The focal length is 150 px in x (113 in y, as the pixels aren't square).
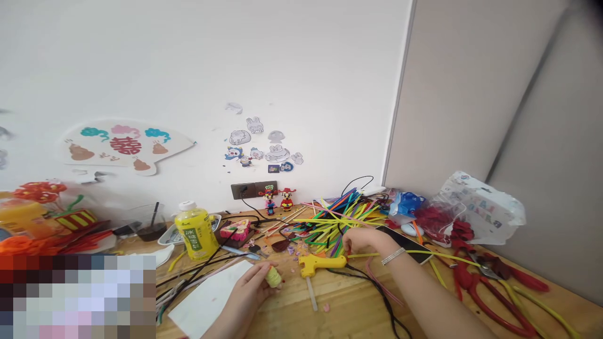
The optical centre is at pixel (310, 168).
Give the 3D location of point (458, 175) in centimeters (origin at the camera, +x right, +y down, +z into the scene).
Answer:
(44.2, 2.6, 44.8)

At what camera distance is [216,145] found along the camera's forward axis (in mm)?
518

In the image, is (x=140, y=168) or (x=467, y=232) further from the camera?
(x=140, y=168)

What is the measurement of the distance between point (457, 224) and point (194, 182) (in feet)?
2.868

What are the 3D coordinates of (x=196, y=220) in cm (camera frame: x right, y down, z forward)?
(-26.7, 16.0, 35.1)

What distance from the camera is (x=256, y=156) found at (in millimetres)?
561

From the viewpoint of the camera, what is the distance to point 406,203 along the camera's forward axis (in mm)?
466

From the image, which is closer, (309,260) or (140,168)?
(309,260)

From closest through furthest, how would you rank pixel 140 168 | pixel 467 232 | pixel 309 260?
pixel 309 260 < pixel 467 232 < pixel 140 168

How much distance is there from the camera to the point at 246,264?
1.160ft

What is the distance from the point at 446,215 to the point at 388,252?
253 millimetres

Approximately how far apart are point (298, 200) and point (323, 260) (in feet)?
1.185

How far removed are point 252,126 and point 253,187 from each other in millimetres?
307

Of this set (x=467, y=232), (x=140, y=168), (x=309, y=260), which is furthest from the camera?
(x=140, y=168)

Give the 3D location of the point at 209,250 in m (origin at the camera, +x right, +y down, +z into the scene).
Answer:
(-0.261, 0.280, 0.389)

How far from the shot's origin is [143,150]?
465mm

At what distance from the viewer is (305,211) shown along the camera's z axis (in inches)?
24.46

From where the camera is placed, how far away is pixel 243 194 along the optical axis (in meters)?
0.597

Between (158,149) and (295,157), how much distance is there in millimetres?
438

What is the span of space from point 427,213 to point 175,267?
725mm

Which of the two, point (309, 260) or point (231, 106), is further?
point (231, 106)

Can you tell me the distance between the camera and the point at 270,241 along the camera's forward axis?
44.6cm

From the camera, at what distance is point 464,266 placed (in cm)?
35.2
